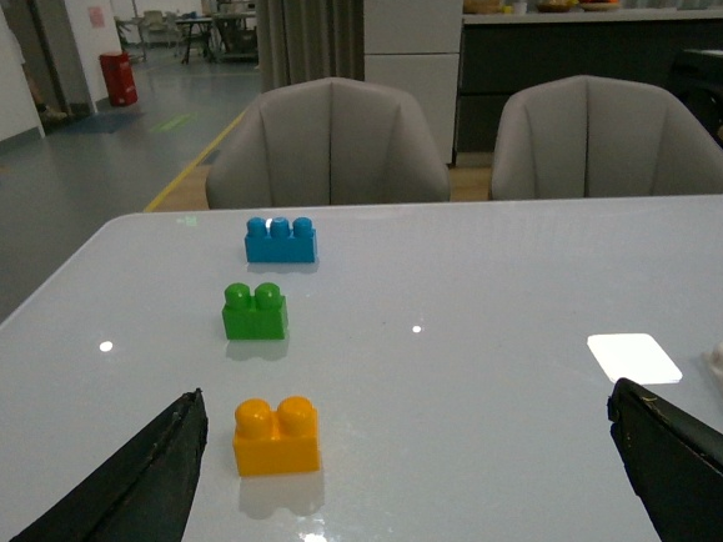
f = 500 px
Measured from the camera, the spot at pixel column 75, row 458 is 40.7 cm away.
From the lens, the spot at pixel column 417, row 202 is about 99.0 cm away.
Along the camera's viewing axis, the spot at pixel column 453, row 396 is 46.5 cm out.
As far as I can tell, the spot at pixel column 432, row 334 is 55.5 cm from the camera.
Between the spot at pixel column 658, row 150 and the spot at pixel column 192, row 369, the one lying at greater depth is the spot at pixel column 658, row 150.
distance from the spot at pixel column 192, row 369 to the spot at pixel column 417, row 202 is roughly 60.8 cm
